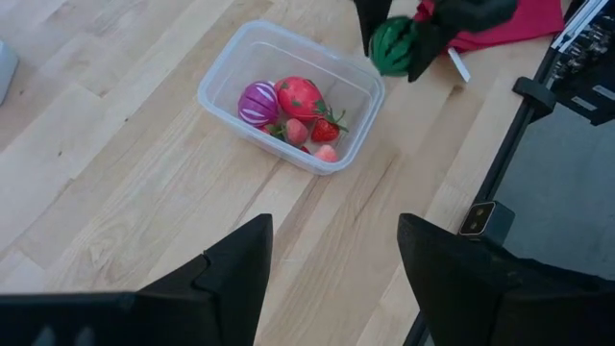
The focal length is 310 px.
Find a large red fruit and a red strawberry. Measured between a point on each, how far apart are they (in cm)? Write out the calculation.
Large red fruit: pixel (300, 96), depth ~ 35.6 cm
Red strawberry: pixel (298, 134), depth ~ 37.0 cm
Gap in the image plane ~ 4.1 cm
Depth gap = 37.0 - 35.6 = 1.4 cm
Total distance = sqrt(gap in the image plane**2 + depth gap**2) = sqrt(4.1**2 + 1.4**2) = 4.3 cm
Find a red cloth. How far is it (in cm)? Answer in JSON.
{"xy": [536, 20], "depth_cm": 44.8}
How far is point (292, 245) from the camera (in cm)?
35.9
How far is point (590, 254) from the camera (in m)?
1.12
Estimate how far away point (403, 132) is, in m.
0.41
